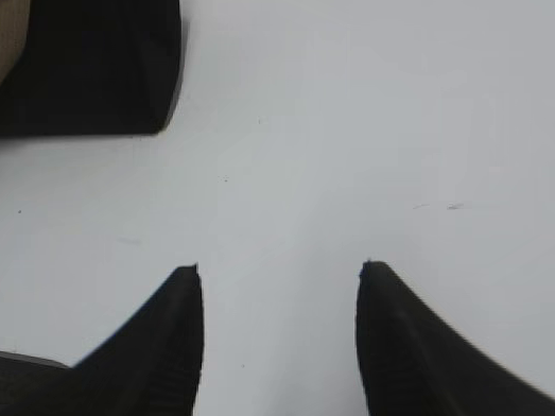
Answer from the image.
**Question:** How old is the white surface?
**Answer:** Can't tell from the photo.

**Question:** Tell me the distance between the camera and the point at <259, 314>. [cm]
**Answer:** 33.2 cm

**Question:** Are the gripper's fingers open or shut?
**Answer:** The gripper's fingers are open, with a gap between them.

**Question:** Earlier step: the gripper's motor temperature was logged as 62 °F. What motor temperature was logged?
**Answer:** 62 °F

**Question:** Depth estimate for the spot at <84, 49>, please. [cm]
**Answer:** 35.9 cm

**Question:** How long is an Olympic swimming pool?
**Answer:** 50 metres

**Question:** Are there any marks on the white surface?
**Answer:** Yes, there are a few small dark marks on it.

